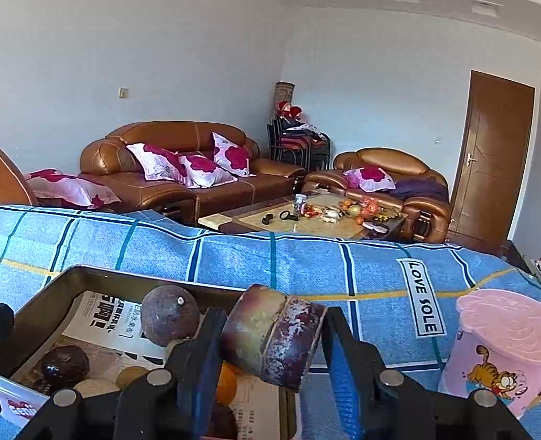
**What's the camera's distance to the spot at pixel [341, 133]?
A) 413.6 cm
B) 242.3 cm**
A)

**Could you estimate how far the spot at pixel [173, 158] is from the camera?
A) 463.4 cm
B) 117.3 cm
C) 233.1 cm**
C)

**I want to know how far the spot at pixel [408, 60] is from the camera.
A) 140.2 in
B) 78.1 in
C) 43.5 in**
A)

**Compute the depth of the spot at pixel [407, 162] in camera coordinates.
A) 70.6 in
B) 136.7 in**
B)

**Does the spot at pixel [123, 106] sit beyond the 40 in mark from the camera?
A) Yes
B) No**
A)

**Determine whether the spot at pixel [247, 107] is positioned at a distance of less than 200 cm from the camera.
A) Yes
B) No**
B)

